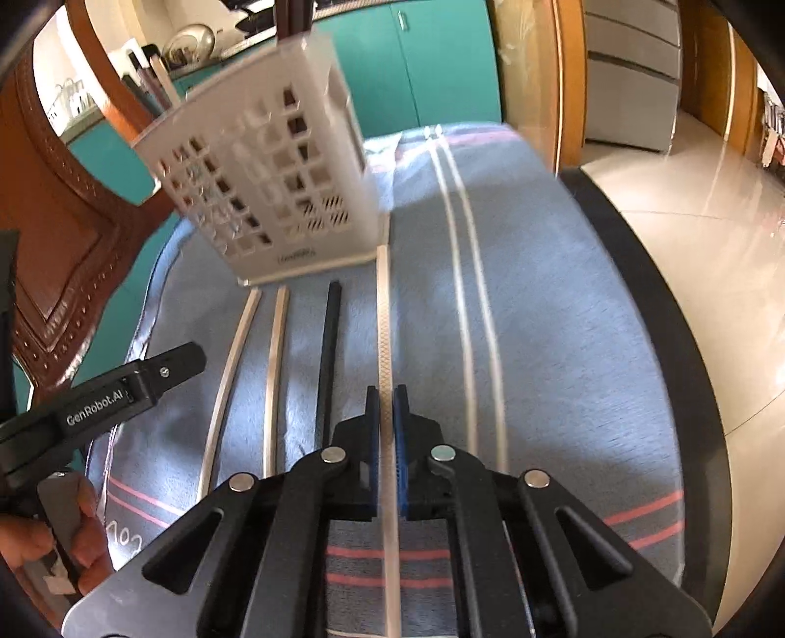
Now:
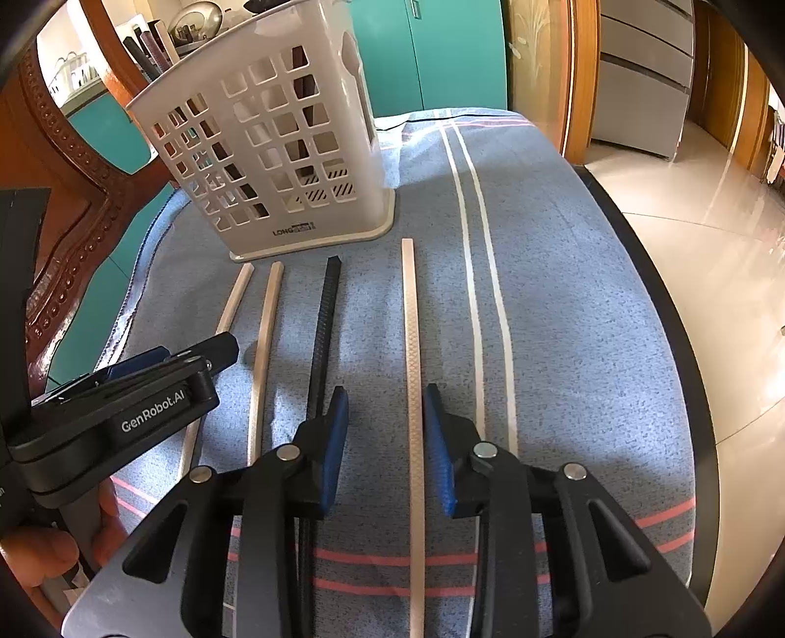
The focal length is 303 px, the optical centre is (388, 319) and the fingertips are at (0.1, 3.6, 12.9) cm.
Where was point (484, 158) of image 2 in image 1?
[473, 175]
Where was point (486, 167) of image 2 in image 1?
[476, 185]
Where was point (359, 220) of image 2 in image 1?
[356, 244]
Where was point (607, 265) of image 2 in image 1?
[590, 275]
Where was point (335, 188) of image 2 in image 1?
[332, 217]
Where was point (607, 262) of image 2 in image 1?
[590, 271]
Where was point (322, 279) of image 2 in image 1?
[324, 303]
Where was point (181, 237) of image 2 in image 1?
[190, 264]
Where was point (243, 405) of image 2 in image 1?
[258, 420]
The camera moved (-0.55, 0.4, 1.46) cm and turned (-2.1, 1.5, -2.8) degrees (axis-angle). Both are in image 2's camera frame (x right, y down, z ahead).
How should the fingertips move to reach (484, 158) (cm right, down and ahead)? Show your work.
Match in image 1: (473, 175)
Lens distortion: too large to triangulate
Depth ≈ 20.8 cm
Right of the camera ≈ 7.6 cm
Down from the camera ≈ -12.8 cm
Offset = (right, down, depth) - fingertips = (7.6, -12.8, 20.8) - (0.1, 3.6, 12.9) = (7.5, -16.4, 7.9) cm
Between the fingers? no
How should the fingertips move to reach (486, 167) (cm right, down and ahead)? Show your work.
Match in image 1: (476, 185)
Lens distortion: too large to triangulate
Depth ≈ 20.1 cm
Right of the camera ≈ 7.4 cm
Down from the camera ≈ -11.5 cm
Offset = (right, down, depth) - fingertips = (7.4, -11.5, 20.1) - (0.1, 3.6, 12.9) = (7.3, -15.1, 7.2) cm
Between the fingers? no
